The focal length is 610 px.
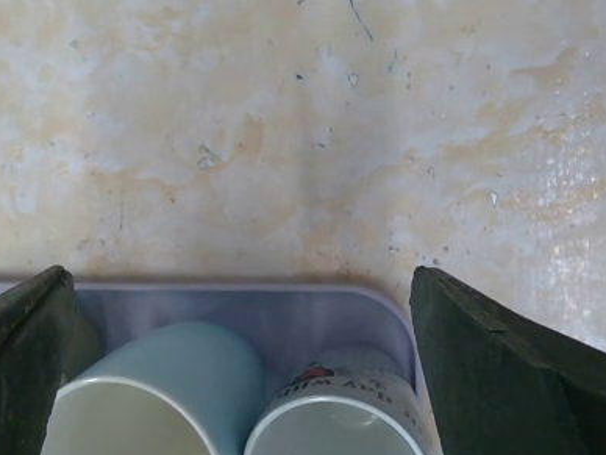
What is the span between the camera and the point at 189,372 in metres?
0.24

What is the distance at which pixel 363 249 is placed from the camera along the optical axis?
0.30 metres

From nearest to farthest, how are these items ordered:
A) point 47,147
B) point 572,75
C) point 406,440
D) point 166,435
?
1. point 406,440
2. point 166,435
3. point 572,75
4. point 47,147

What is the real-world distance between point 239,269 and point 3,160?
5.81 inches

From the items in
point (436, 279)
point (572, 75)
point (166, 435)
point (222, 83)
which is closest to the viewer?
point (436, 279)

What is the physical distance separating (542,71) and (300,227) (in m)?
0.13

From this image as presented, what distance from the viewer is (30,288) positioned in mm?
120

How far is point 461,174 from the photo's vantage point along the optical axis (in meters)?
0.29

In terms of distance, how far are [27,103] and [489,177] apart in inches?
9.53

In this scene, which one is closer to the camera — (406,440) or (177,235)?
(406,440)

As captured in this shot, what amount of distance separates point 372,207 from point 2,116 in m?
0.21

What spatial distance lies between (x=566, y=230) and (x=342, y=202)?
101mm

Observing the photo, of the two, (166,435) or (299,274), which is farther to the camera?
(299,274)

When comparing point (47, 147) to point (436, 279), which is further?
point (47, 147)

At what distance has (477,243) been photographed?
0.29 m

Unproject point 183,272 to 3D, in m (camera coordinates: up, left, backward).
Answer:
(-0.023, 0.063, -0.319)

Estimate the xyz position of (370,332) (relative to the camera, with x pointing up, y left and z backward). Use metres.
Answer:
(-0.050, -0.032, -0.302)

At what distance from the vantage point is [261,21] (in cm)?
29.1

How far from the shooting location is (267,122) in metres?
0.30

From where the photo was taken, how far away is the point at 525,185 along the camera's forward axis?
28.2 cm

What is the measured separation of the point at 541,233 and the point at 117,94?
0.714ft

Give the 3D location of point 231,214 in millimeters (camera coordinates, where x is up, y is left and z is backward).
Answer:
(7, 36, -309)

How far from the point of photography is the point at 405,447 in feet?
0.76
